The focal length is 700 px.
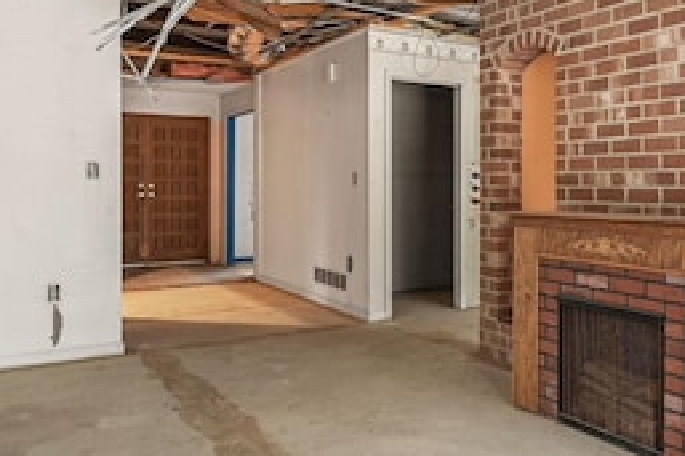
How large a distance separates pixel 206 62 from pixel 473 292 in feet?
13.8

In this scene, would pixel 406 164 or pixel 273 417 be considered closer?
pixel 273 417

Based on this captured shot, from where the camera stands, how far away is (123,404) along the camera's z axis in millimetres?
4113

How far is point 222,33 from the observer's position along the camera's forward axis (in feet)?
23.8

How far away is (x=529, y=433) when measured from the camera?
124 inches

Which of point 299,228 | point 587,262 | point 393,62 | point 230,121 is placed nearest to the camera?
point 587,262

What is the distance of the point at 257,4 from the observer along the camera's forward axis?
512cm

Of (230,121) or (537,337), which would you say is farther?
(230,121)

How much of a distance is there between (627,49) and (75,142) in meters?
3.75

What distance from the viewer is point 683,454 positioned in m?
2.55

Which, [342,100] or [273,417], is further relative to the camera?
[342,100]

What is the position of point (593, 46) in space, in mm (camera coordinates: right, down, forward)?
(1335, -967, 3457)

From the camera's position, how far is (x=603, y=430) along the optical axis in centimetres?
298

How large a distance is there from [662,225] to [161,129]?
853 cm

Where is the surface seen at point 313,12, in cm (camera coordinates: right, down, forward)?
(-18, -168, 545)

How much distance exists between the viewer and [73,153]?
524 centimetres

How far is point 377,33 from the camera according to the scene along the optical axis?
5.93 meters

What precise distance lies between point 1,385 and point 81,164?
1473 millimetres

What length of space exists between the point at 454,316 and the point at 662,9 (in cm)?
361

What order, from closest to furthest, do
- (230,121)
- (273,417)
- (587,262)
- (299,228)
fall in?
(587,262), (273,417), (299,228), (230,121)

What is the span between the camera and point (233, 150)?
10.5 m

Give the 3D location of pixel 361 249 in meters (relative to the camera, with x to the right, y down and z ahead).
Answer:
(0.22, 0.17, 6.17)

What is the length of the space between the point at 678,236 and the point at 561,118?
1.39 meters
